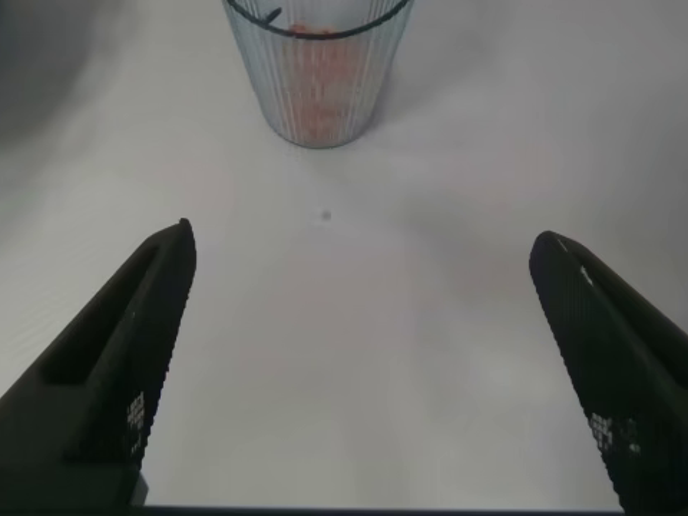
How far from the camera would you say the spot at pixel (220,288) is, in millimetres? 256 mm
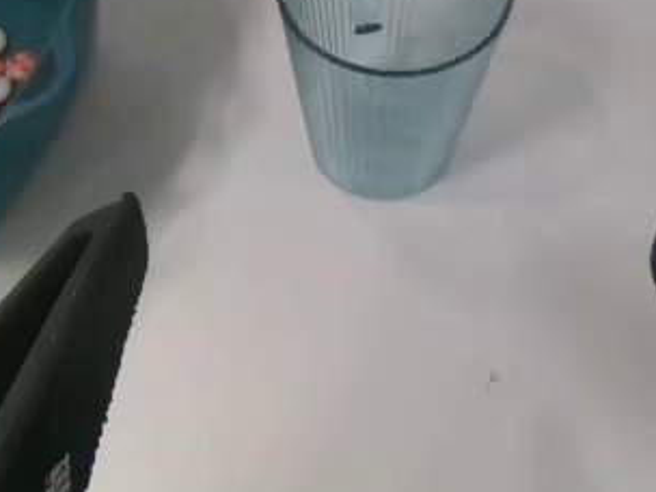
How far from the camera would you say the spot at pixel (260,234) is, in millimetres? 333 mm
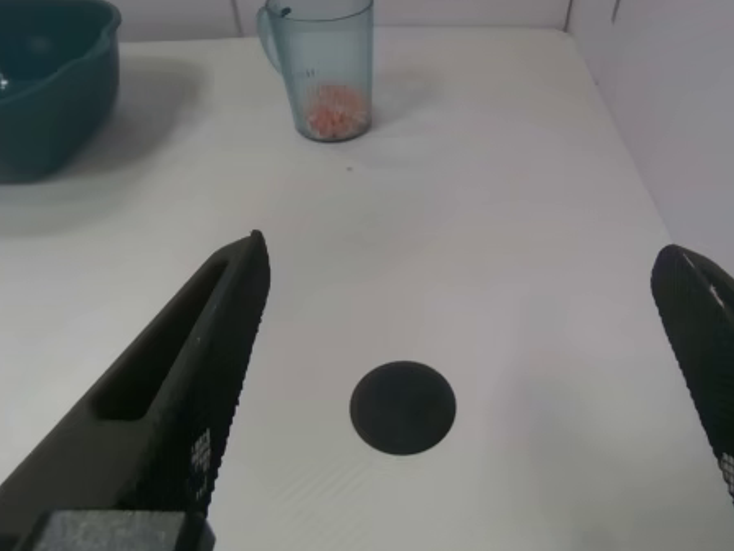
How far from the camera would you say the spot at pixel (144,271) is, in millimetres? 381 mm
